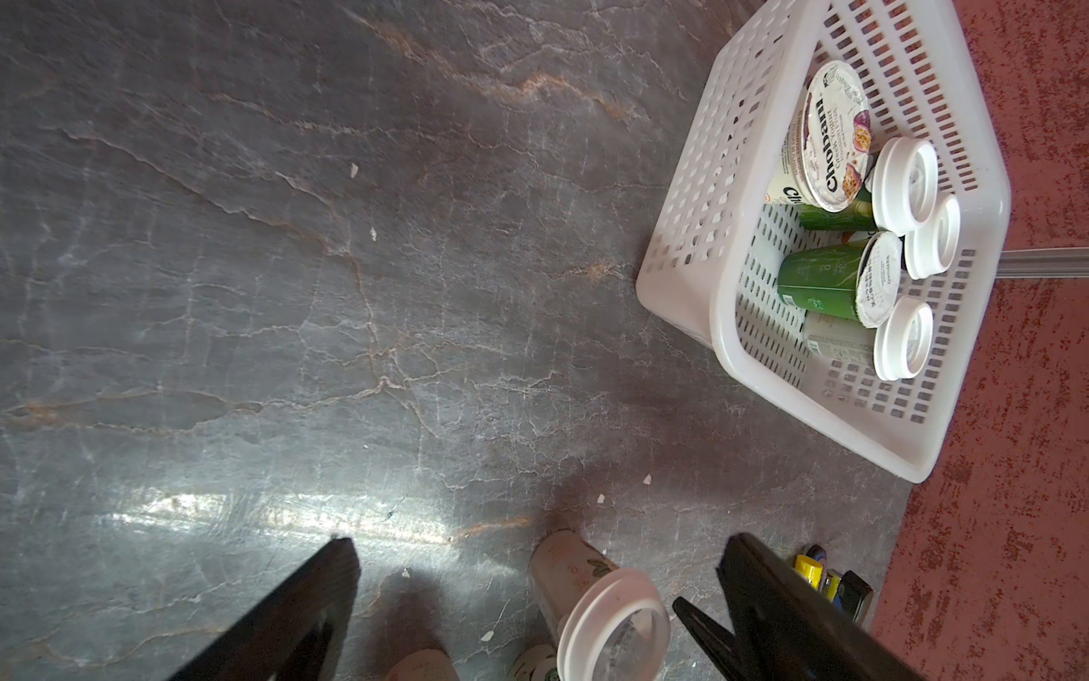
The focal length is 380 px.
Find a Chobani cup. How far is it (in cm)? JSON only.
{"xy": [599, 601], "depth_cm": 21.1}
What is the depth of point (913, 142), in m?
0.290
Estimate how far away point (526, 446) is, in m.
0.256
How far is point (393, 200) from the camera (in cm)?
19.9
